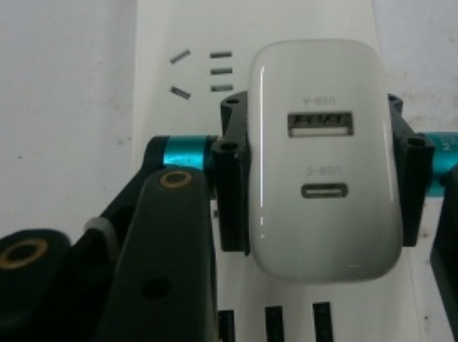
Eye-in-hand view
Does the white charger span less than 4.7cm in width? yes
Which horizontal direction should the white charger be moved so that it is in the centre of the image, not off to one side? left
